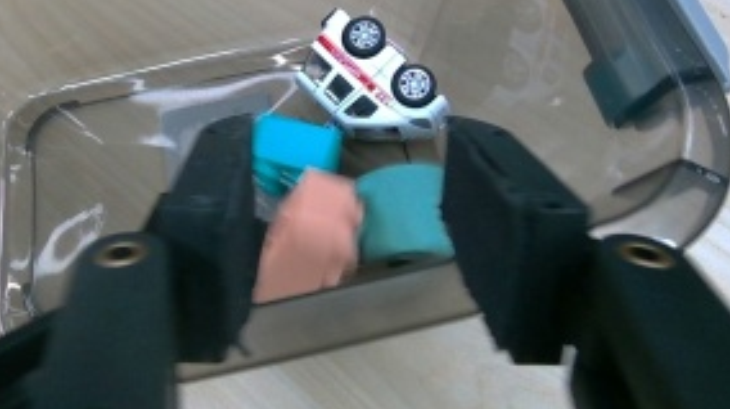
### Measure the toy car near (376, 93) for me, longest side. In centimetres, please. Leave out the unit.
5.8

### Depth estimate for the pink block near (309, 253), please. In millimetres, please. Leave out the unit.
188

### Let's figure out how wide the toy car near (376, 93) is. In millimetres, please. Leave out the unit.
37

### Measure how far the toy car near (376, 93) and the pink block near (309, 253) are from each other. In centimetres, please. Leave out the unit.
6.8

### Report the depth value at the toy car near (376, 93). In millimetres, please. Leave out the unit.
218

